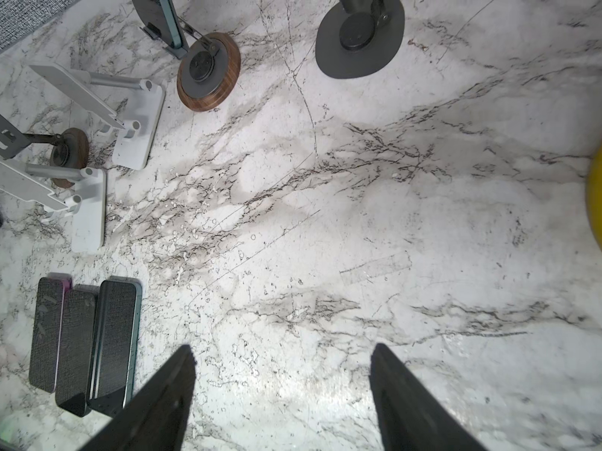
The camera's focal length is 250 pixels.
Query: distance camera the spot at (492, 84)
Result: 20.7 centimetres, roughly.
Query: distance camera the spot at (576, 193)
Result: 18.7 centimetres, roughly.
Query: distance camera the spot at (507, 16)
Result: 20.8 centimetres, roughly.
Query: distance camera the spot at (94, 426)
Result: 31.1 centimetres, roughly.
